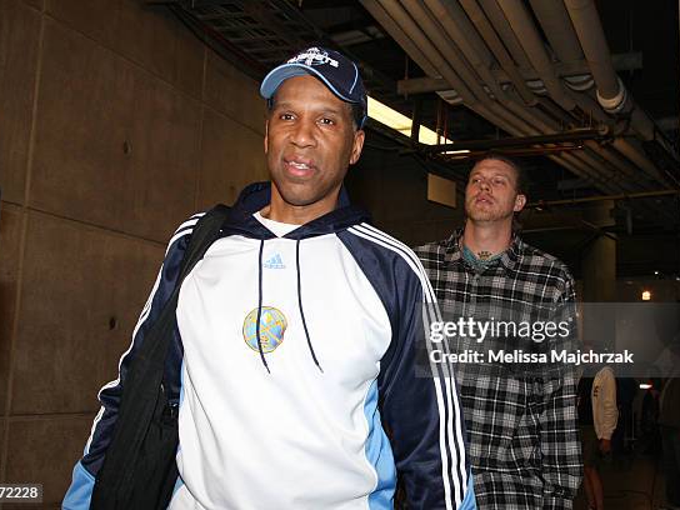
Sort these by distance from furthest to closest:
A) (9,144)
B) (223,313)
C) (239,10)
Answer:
1. (239,10)
2. (9,144)
3. (223,313)

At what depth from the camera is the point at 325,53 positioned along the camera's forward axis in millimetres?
1498

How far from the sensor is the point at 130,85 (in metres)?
4.39

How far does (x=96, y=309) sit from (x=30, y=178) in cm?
85

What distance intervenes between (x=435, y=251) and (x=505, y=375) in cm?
52

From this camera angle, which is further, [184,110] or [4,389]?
[184,110]

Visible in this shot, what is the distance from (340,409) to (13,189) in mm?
2810

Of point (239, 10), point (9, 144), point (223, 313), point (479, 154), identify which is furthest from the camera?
point (479, 154)

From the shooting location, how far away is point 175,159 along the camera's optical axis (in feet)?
15.8

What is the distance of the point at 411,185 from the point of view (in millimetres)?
9758

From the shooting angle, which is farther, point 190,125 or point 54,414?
point 190,125

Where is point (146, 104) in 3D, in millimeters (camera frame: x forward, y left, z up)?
(4533, 1162, 906)

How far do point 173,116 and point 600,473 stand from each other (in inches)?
239

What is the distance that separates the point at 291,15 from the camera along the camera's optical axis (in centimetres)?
440

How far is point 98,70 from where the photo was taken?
4132 millimetres

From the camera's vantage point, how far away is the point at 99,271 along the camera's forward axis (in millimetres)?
4164

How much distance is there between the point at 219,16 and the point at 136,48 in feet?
1.72

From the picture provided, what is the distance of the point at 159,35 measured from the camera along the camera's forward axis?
4.66m

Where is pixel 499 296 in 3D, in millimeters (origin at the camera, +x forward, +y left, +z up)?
(2500, -531, -139)

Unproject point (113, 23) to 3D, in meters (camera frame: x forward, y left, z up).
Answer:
(4.25, 1.28, 1.31)

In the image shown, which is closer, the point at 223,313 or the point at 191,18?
the point at 223,313

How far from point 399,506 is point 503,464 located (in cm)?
196

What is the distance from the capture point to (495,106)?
528 centimetres
